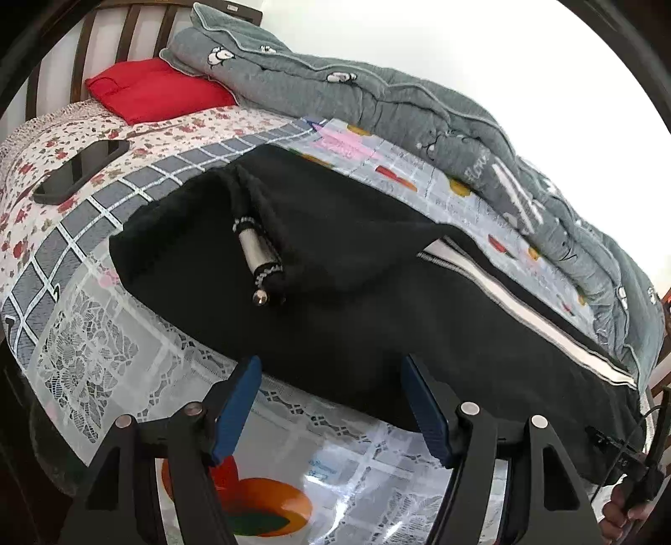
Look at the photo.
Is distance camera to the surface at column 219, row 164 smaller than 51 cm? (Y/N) Y
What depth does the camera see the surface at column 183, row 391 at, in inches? Around 4.4 in.
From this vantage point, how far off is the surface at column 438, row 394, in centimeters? Estimated at 8.5 cm.
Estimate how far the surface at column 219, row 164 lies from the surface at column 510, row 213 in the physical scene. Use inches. Around 22.2 in, point to point.
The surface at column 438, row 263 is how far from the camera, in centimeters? About 23.3 cm.
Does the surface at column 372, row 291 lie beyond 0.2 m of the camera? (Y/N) N
